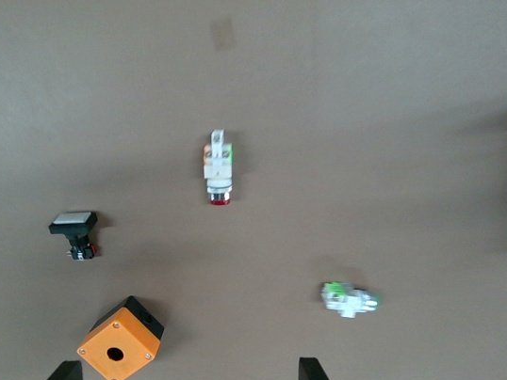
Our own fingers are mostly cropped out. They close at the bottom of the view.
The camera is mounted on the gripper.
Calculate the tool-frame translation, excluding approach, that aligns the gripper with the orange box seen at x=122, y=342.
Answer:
10.6 cm left; 10.3 cm down
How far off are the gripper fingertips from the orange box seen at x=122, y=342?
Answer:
31.5 cm
